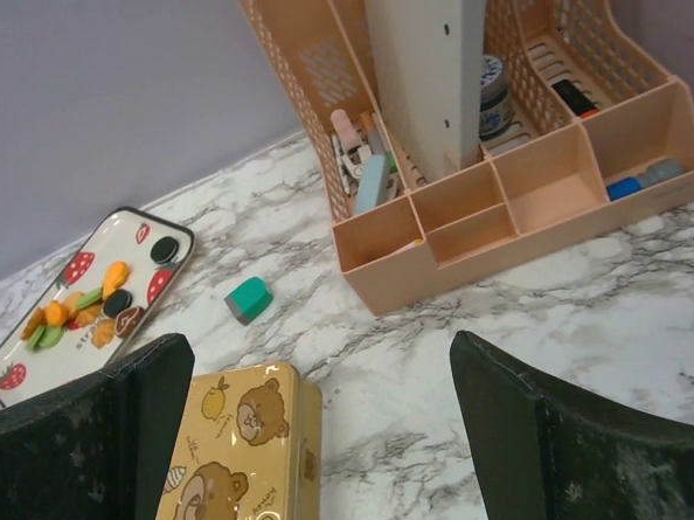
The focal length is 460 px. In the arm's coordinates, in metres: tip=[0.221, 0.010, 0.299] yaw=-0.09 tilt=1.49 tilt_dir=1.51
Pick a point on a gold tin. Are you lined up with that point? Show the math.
Gold tin: at (241, 493)
Going straight down, the gripper lands at: (476, 498)
Offset right in the image: about -0.184 m
Offset up in the image: about 0.009 m
Image right, in the arm's axes = (cos(yaw), sin(yaw)) = (cos(-0.09), sin(-0.09)) = (0.996, -0.090)
Image up, in the arm's axes = (-sin(yaw), cos(yaw)) = (0.090, 0.996)
Move = offset right * image right + offset up * image up = -0.184 * (0.996, -0.090) + 0.009 * (0.090, 0.996) = (-0.182, 0.026) m
Target = tip + move = (0.221, 0.010) + (-0.182, 0.026) = (0.039, 0.036) m
Length of the move = sqrt((-0.182)^2 + 0.026^2) = 0.184 m
Lined up (within 0.02 m)? 0.184 >= 0.02, so no
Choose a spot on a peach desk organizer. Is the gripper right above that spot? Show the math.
Peach desk organizer: at (532, 199)
Going straight down, the gripper lands at: (476, 498)
Offset right in the image: about 0.109 m
Offset up in the image: about 0.260 m
Image right, in the arm's axes = (cos(yaw), sin(yaw)) = (cos(-0.09), sin(-0.09)) = (0.996, -0.090)
Image up, in the arm's axes = (-sin(yaw), cos(yaw)) = (0.090, 0.996)
Move = offset right * image right + offset up * image up = 0.109 * (0.996, -0.090) + 0.260 * (0.090, 0.996) = (0.132, 0.249) m
Target = tip + move = (0.221, 0.010) + (0.132, 0.249) = (0.353, 0.259) m
Length of the move = sqrt(0.132^2 + 0.249^2) = 0.282 m
Lined up (within 0.02 m)? 0.282 >= 0.02, so no
